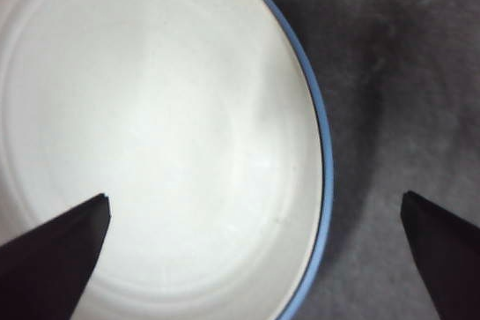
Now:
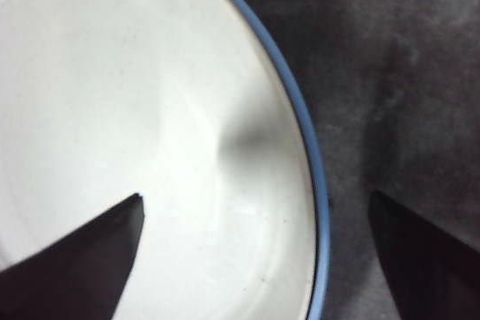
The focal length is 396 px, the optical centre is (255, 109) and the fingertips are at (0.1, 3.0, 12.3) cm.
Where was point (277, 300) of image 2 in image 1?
[290, 235]
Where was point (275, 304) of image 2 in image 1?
[288, 239]
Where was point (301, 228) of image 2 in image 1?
[309, 171]
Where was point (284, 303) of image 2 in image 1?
[296, 238]
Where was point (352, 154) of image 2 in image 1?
[347, 112]
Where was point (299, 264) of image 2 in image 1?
[307, 203]
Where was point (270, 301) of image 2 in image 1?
[284, 237]
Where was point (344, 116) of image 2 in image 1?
[339, 82]
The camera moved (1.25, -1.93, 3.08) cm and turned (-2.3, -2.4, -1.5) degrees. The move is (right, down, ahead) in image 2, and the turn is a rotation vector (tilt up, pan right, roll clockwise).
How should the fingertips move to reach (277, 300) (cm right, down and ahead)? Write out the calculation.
Match in image 1: (290, 235)
Lens distortion: small
With the camera's turn undone = (290, 235) rotated by (2.3, 2.4, 1.5) degrees = (303, 219)
Shift in y = 219 - 300 = -81 px
Pixels from centre = 219 - 109 = 110 px
Depth = (focal length × move down - pixels from centre × move ahead) / shift = (396 × (-1.93) - 110 × 3.08) / (-81) = (-764.28 - 338.8) / (-81) = -1103.08 / (-81) = 13.6 cm
Right of the camera = (x - centre x) × depth / focal length = (277 - 255) × 13.6 / 396 = 0.8 cm
Down from the camera = (y - centre y) × depth / focal length = (300 - 109) × 13.6 / 396 = 6.6 cm
From the fingertips = (right, down, depth) - fingertips = (0.8, 6.6, 13.6) - (0.1, 3.0, 12.3) = (0.7, 3.6, 1.3) cm
Between the fingers? no
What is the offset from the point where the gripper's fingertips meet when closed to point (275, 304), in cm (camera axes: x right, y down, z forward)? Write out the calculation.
Match in image 1: (288, 239)
Lens distortion: small
With the camera's turn undone = (288, 239) rotated by (2.3, 2.4, 1.5) degrees = (301, 223)
Shift in y = 223 - 304 = -81 px
Pixels from centre = 223 - 109 = 114 px
Depth = (focal length × move down - pixels from centre × move ahead) / shift = (396 × (-1.93) - 114 × 3.08) / (-81) = (-764.28 - 351.12) / (-81) = -1115.4 / (-81) = 13.8 cm
Right of the camera = (x - centre x) × depth / focal length = (275 - 255) × 13.8 / 396 = 0.7 cm
Down from the camera = (y - centre y) × depth / focal length = (304 - 109) × 13.8 / 396 = 6.8 cm
From the fingertips = (right, down, depth) - fingertips = (0.7, 6.8, 13.8) - (0.1, 3.0, 12.3) = (0.6, 3.8, 1.5) cm
Between the fingers? no
